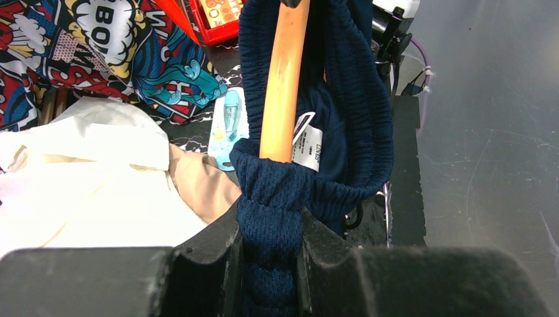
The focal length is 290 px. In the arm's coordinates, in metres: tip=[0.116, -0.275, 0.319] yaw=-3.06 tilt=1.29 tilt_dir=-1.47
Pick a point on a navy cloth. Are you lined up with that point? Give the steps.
Navy cloth: at (282, 187)
Where the gripper would land if lowered vertically: (269, 195)
Offset right in the image ~ 0.010 m
Offset up in the image ~ -0.016 m (measured parallel to the ground, though from here the point appears above the landing spot)
Image right, in the arm's axes = (cos(yaw), sin(yaw)) = (cos(-3.06), sin(-3.06)) = (-0.997, -0.082)
Image up, in the arm's axes = (-sin(yaw), cos(yaw)) = (0.082, -0.997)
Move = offset right * image right + offset up * image up = 0.010 * (-0.997, -0.082) + (-0.016) * (0.082, -0.997) = (-0.011, 0.015) m
Target = tip + move = (0.116, -0.275) + (-0.011, 0.015) = (0.105, -0.260) m
Length of the move = sqrt((-0.011)**2 + 0.015**2) = 0.019 m
Lined up (within 0.02 m)? 0.019 < 0.02, so yes
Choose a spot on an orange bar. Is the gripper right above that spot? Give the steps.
Orange bar: at (280, 104)
Where the gripper would land if lowered vertically: (269, 195)
Offset right in the image ~ 0.010 m
Offset up in the image ~ 0.013 m
Image right, in the arm's axes = (cos(yaw), sin(yaw)) = (cos(-3.06), sin(-3.06)) = (-0.997, -0.082)
Image up, in the arm's axes = (-sin(yaw), cos(yaw)) = (0.082, -0.997)
Move = offset right * image right + offset up * image up = 0.010 * (-0.997, -0.082) + 0.013 * (0.082, -0.997) = (-0.009, -0.014) m
Target = tip + move = (0.116, -0.275) + (-0.009, -0.014) = (0.107, -0.289) m
Length of the move = sqrt((-0.009)**2 + (-0.014)**2) = 0.017 m
Lined up (within 0.02 m)? 0.017 < 0.02, so yes
